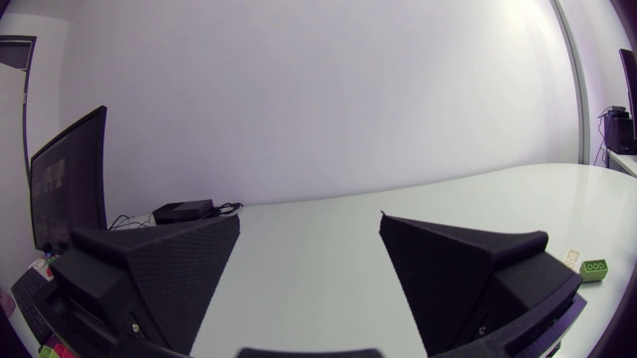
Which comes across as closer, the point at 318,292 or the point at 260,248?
the point at 318,292

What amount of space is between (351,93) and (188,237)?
0.715m

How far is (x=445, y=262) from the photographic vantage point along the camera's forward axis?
0.055 metres

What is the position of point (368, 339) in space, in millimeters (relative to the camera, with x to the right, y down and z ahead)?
(74, 215, 204)

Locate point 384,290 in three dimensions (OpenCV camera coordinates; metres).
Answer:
(0.116, 0.195, 0.288)

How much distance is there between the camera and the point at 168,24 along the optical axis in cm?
71.6

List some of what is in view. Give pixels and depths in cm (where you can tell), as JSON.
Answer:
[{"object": "box", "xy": [184, 211], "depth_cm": 68.9}, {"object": "green brick", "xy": [596, 268]}]

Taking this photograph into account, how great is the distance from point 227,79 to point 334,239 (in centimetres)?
64.3

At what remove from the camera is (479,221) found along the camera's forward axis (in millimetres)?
392

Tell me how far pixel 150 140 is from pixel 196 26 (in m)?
0.529

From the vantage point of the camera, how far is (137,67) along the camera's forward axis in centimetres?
76.9

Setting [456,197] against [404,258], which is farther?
[456,197]

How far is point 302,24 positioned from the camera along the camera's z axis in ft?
2.223

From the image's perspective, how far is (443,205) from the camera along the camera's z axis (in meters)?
0.526

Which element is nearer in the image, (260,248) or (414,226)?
(414,226)

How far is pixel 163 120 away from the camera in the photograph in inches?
31.59

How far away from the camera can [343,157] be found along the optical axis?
2.472 ft

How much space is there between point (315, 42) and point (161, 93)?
658mm
